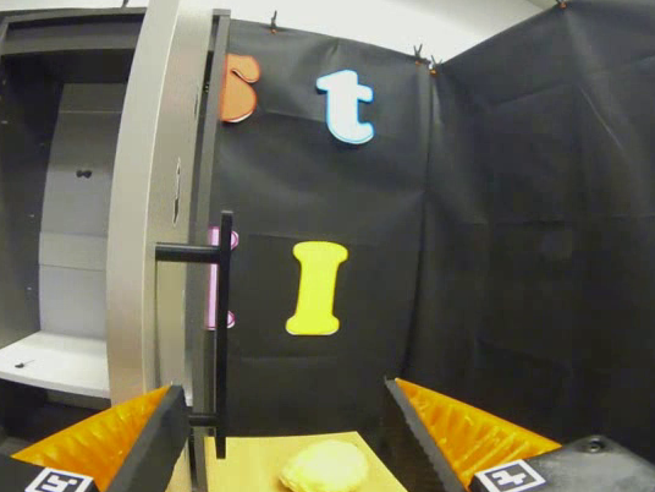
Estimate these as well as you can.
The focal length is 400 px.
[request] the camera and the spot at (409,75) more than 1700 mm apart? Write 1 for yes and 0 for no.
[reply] 0
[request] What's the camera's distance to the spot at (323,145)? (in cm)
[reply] 110.5 cm
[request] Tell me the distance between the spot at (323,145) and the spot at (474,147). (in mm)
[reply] 457 mm
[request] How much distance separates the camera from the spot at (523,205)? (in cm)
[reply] 91.6 cm
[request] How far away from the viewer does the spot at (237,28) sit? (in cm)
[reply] 98.6 cm
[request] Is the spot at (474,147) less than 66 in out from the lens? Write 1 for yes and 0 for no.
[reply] 1
